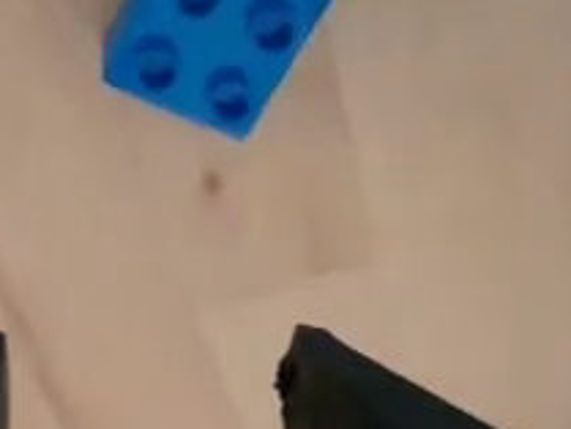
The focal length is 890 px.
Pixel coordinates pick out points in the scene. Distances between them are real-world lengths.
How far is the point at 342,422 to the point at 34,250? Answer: roughly 14.2 centimeters
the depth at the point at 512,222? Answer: roughly 23.3 centimeters
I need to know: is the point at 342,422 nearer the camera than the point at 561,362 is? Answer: yes
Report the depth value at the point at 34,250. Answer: roughly 21.7 centimeters
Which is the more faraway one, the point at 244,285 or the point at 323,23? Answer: the point at 244,285
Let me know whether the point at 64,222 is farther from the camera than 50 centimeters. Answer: no
